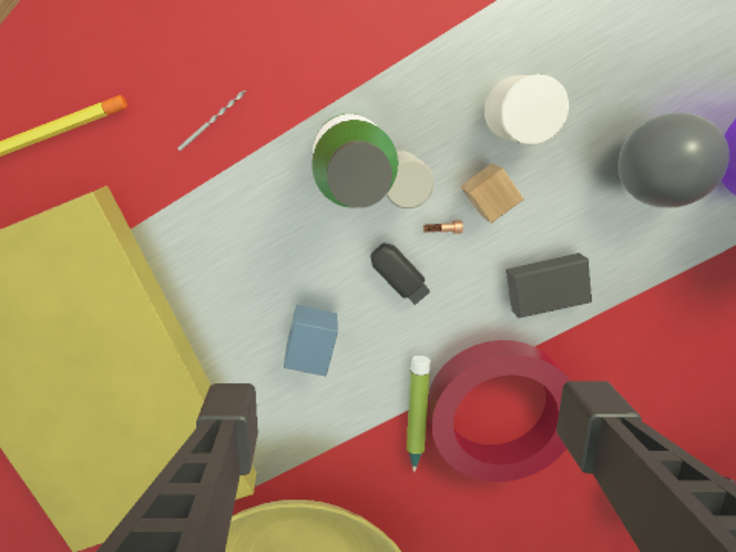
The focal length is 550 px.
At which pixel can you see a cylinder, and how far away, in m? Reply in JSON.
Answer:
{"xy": [411, 183], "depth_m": 0.327}

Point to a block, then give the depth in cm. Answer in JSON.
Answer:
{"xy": [312, 341], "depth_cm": 36.8}

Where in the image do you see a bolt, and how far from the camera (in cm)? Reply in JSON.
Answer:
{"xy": [445, 227], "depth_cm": 37.5}

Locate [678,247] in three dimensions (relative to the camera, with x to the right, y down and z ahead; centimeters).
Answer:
(21.4, -2.0, 40.2)

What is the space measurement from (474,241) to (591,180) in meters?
0.085

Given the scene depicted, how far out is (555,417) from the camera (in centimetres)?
41.7

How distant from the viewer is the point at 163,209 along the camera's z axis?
1.186 feet

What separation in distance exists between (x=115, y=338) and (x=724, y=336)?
1.436 feet

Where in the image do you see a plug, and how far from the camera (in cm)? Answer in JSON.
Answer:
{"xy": [399, 272], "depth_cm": 37.4}

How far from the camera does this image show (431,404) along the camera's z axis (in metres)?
0.411

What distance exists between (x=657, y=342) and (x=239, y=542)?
364 millimetres

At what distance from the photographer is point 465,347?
41.5 cm

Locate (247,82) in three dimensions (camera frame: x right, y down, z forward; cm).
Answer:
(-7.6, -12.2, 34.1)

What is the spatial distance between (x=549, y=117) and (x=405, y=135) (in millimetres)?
86

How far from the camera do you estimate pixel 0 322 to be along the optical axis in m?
0.350

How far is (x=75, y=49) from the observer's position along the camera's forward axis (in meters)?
0.326

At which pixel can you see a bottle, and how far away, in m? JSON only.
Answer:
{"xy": [353, 161], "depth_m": 0.252}

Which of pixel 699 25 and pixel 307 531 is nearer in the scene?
pixel 699 25

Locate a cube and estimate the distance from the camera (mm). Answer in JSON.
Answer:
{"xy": [492, 192], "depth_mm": 352}

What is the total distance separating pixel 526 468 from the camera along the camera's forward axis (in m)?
0.426

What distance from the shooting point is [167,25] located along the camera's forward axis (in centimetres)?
32.7
